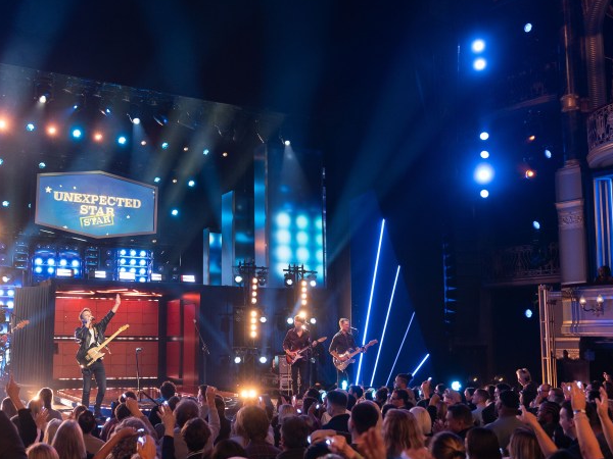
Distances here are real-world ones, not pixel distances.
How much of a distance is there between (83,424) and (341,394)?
204 cm

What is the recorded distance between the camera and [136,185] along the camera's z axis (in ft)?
66.4

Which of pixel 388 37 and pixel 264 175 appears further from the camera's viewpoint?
pixel 264 175

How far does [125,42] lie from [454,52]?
812cm

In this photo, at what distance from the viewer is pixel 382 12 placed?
14026 millimetres

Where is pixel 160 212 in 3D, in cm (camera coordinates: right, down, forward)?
(-508, -58, 2171)

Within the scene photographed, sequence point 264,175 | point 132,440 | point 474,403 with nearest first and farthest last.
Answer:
point 132,440
point 474,403
point 264,175

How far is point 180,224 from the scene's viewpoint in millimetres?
21978

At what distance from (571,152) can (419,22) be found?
4653 millimetres

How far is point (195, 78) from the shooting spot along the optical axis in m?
12.6

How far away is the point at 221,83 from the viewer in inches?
514

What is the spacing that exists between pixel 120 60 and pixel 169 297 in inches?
288

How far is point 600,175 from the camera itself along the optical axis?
15111mm

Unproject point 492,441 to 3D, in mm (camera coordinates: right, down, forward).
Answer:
(840, 962, 2890)

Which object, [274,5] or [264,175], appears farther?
[264,175]

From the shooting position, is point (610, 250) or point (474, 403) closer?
point (474, 403)

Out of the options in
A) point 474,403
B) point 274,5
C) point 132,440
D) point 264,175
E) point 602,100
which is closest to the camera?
point 132,440

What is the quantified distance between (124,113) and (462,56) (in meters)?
9.00

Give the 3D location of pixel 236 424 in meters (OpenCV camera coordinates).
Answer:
(-0.46, 1.28, 4.05)

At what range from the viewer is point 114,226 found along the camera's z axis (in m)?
19.8

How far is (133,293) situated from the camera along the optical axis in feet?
54.7

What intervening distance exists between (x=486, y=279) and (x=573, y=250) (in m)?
2.41

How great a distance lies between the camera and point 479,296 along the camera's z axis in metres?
16.8
